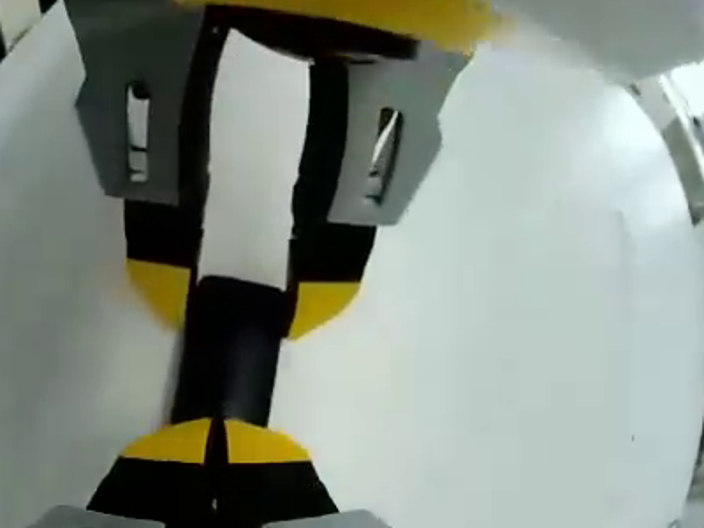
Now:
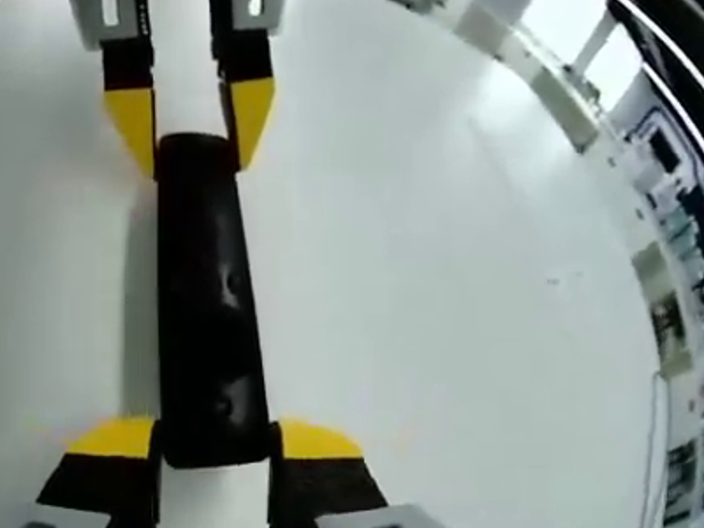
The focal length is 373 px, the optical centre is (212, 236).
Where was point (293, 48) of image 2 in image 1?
[460, 85]
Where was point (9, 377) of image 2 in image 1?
[64, 491]
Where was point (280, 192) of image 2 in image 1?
[411, 326]
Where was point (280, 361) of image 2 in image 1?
hidden
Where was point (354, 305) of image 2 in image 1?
[436, 473]
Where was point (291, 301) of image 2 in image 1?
[375, 468]
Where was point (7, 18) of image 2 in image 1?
out of view
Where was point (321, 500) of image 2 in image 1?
on the gripper
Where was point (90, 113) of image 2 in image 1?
hidden
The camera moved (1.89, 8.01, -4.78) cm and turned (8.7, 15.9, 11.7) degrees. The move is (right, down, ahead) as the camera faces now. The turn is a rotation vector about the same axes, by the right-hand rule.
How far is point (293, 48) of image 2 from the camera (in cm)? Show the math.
Same point in image 1: (460, 85)
Lens distortion: too large to triangulate
Depth ≈ 33.6 cm
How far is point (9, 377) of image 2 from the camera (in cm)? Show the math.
Same point in image 1: (64, 491)
Lens distortion: too large to triangulate
Depth ≈ 13.5 cm
